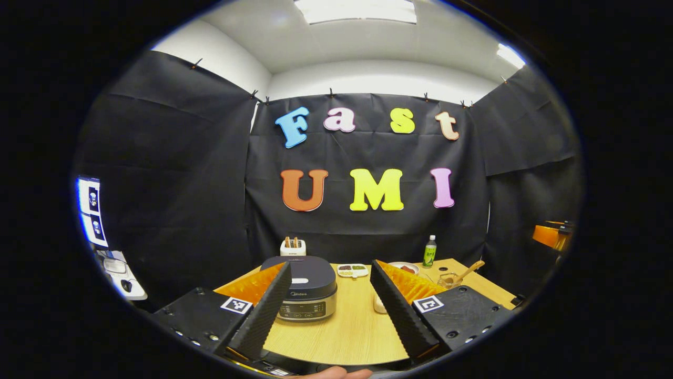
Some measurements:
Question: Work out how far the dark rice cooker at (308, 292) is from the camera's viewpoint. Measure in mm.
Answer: Roughly 320 mm from the viewpoint.

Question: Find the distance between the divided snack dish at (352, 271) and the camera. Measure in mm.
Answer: The camera is 751 mm from the divided snack dish at (352, 271).

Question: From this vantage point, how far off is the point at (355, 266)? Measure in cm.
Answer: About 82.3 cm from the camera.

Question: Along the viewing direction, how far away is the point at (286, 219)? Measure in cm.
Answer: It's roughly 102.3 cm from the lens.

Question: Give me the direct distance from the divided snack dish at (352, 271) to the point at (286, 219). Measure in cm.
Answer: Around 54.6 cm.

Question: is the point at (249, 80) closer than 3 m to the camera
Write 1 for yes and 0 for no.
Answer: 1

